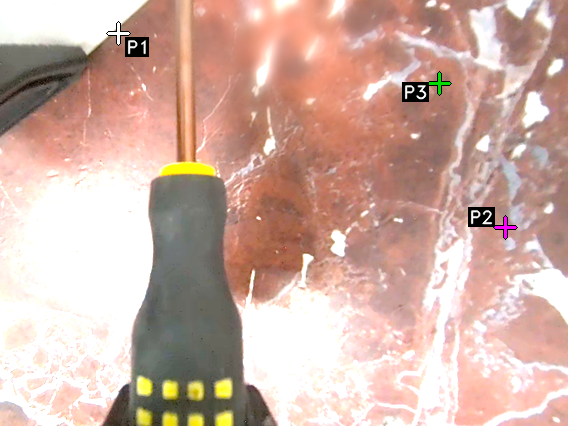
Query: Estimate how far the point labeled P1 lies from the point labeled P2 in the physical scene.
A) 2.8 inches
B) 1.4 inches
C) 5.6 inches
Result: C) 5.6 inches
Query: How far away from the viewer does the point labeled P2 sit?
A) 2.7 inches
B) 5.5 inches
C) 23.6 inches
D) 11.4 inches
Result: B) 5.5 inches
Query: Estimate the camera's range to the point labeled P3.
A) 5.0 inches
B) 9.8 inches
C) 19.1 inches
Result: A) 5.0 inches
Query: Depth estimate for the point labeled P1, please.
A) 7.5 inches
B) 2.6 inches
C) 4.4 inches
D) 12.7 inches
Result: C) 4.4 inches
